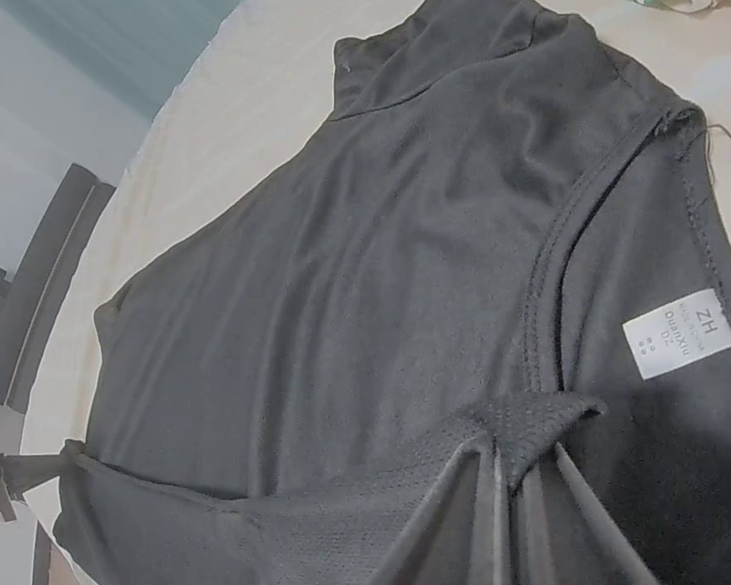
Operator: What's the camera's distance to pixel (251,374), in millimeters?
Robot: 260
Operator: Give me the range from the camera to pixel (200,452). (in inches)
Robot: 10.7
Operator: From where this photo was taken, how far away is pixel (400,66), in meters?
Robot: 0.273
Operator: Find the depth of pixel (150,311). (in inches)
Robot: 16.8
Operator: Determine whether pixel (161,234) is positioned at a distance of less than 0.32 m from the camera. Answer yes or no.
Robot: No.
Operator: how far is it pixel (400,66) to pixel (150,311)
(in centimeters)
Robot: 32.8
